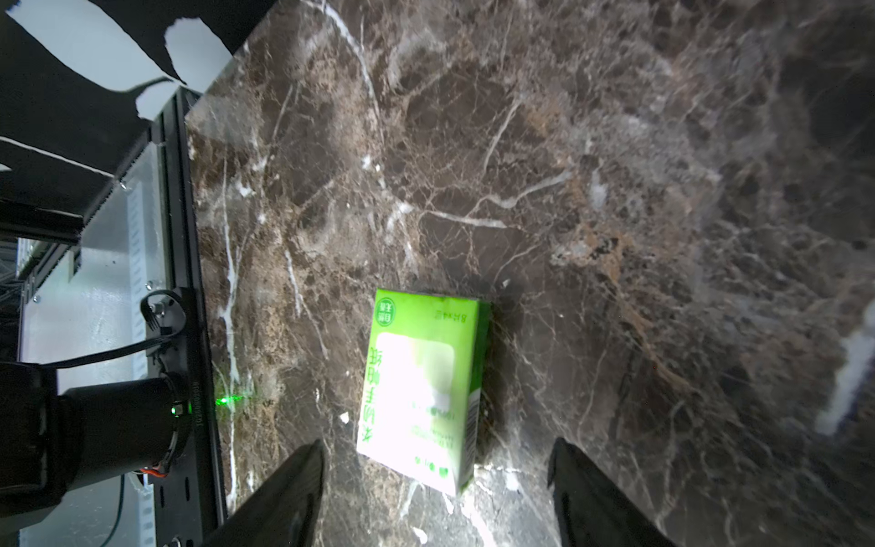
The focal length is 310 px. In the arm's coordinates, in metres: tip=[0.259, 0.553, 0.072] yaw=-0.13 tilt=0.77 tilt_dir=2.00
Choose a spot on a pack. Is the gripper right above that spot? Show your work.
Pack: pixel (421, 388)
Where the gripper would land: (464, 434)
Gap right in the picture: about -0.018 m
Gap up in the picture: about 0.014 m
Picture right, in the arm's axes = (cos(yaw), sin(yaw)) = (cos(-0.13), sin(-0.13)) = (0.992, -0.130)
Picture up, in the arm's axes = (-sin(yaw), cos(yaw)) = (0.130, 0.992)
Move = gap right * picture right + gap up * picture up = -0.018 * (0.992, -0.130) + 0.014 * (0.130, 0.992) = (-0.016, 0.016) m
New position = tip + move = (0.259, 0.553) + (-0.016, 0.016) = (0.243, 0.569) m
Distance to move = sqrt((-0.016)^2 + 0.016^2) = 0.023 m
Lined up (within 0.02 m)? 0.023 >= 0.02, so no
